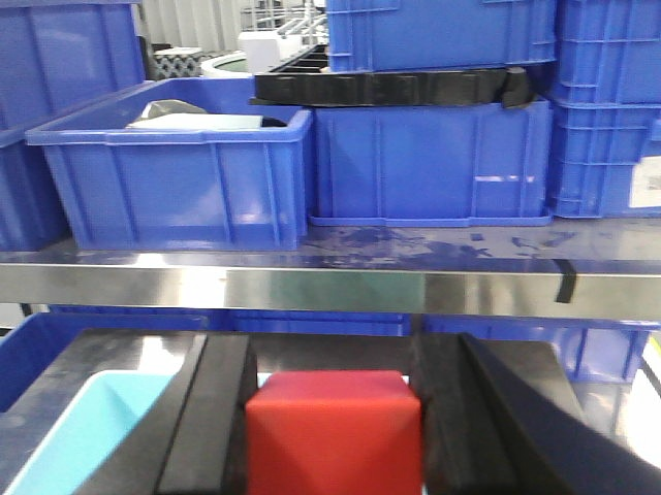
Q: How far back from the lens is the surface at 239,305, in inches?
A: 24.8 in
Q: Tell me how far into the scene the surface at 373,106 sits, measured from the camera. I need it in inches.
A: 27.4 in
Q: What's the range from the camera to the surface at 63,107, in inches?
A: 29.8 in
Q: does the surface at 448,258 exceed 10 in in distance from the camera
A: yes
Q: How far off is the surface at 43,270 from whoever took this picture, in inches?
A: 25.3 in
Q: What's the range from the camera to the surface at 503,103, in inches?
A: 26.3 in
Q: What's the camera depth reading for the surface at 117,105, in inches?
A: 32.3 in
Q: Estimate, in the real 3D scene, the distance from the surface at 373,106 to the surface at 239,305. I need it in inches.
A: 12.6 in
